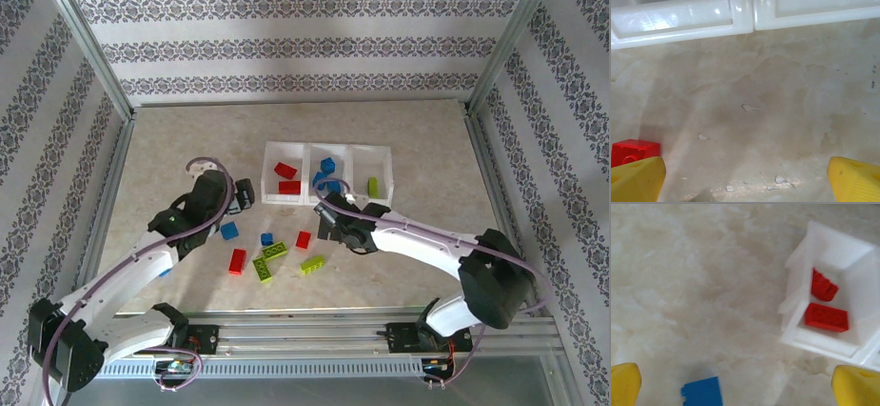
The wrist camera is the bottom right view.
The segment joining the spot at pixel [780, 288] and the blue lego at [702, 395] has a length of 20 centimetres.
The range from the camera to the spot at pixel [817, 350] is 27 centimetres.
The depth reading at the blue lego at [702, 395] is 21 centimetres.
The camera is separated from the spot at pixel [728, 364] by 26 centimetres.
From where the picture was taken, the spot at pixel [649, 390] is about 22 centimetres away.
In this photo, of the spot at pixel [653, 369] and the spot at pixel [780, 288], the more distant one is the spot at pixel [780, 288].
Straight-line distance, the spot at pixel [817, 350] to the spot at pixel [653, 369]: 22 centimetres.
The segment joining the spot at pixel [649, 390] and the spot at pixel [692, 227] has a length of 26 centimetres.
